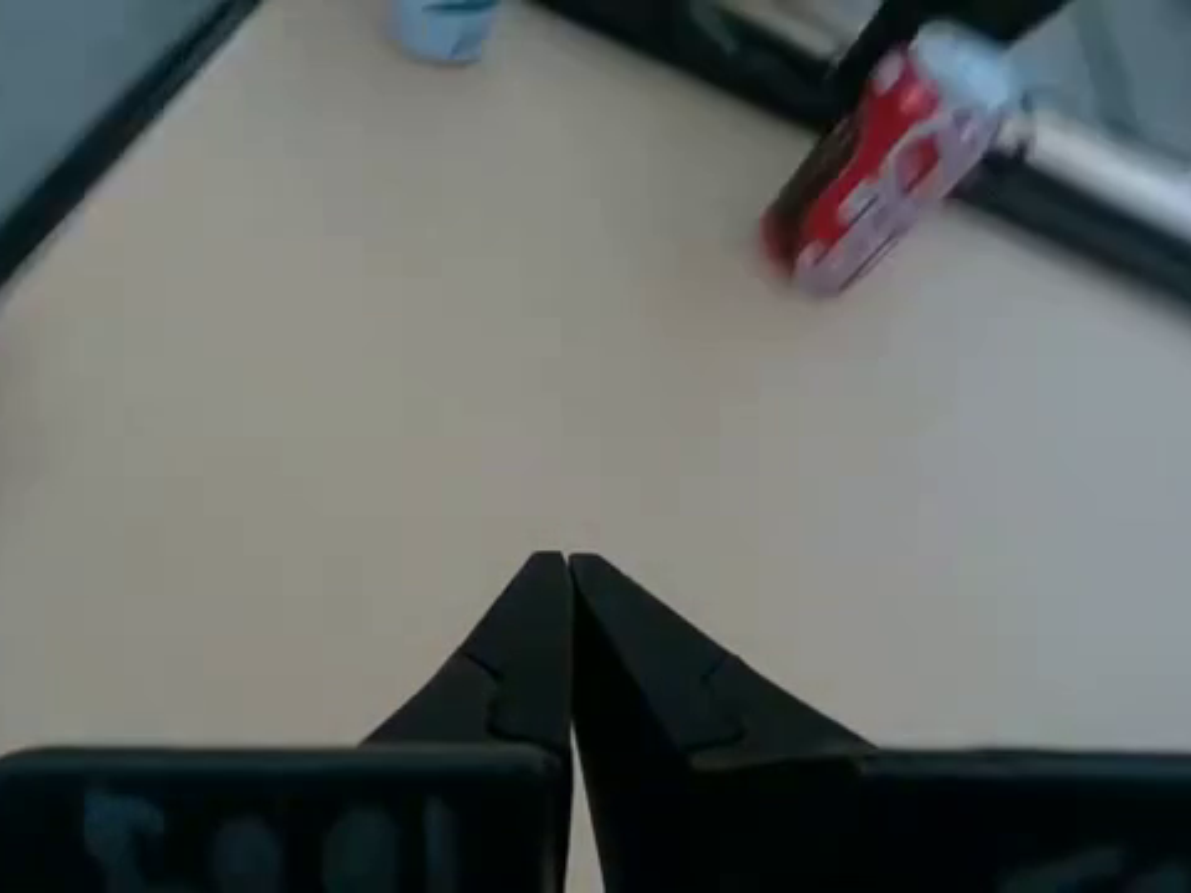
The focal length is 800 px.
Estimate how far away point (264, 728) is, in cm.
25.9
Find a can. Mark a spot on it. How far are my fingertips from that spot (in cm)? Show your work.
Where the fingertips would meet: pixel (564, 586), depth: about 10.9 cm
Can: pixel (909, 145), depth: about 36.2 cm
Ahead = object depth - fingertip depth = 36.2 - 10.9 = 25.3 cm
Right of the fingertips: about 18.2 cm
Down from the fingertips: about -15.7 cm
Straight-line distance = sqrt(ahead^2 + right^2 + down^2) = sqrt(25.3^2 + 18.2^2 + (-15.7)^2) = 34.9 cm
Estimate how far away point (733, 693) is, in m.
0.07
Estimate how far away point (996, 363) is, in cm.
45.4
